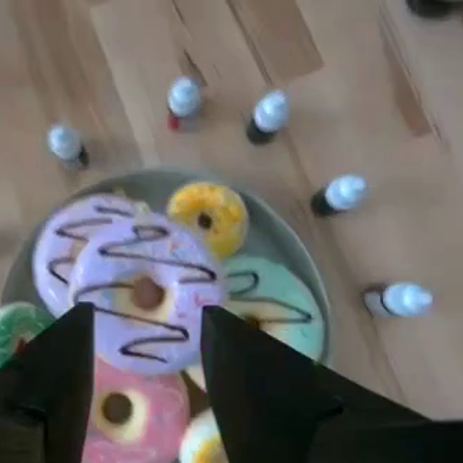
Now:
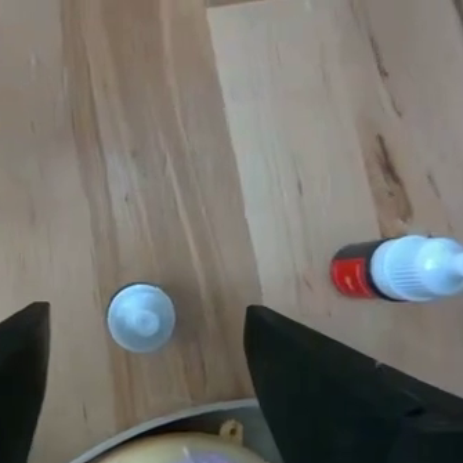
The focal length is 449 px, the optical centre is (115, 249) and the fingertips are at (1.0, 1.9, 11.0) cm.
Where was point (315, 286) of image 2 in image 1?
[162, 132]
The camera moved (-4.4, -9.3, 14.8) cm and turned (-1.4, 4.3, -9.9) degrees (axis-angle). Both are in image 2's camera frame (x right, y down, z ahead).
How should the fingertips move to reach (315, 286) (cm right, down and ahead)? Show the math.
In image 1: (162, 132)
Lens distortion: small
With the camera's turn undone = (162, 132) rotated by (1.4, -4.3, 9.9) degrees = (149, 128)
Parallax in x = 149 − 315 = -166 px
Pixels from centre = 149 − 115 = 34 px
Depth = (focal length × move right − pixels from centre × move ahead) / parallax = (449 × (-4.4) − 34 × 14.8) / (-166) = (-1975.6 − 503.2) / (-166) = -2478.8 / (-166) = 14.9 cm
Right of the camera = (x − centre x) × depth / focal length = (315 − 115) × 14.9 / 449 = 6.6 cm
Down from the camera = (y − centre y) × depth / focal length = (286 − 249) × 14.9 / 449 = 1.2 cm
Offset = (right, down, depth) − fingertips = (6.6, 1.2, 14.9) − (1.0, 1.9, 11.0) = (5.6, -0.7, 3.9) cm
Between the fingers? no
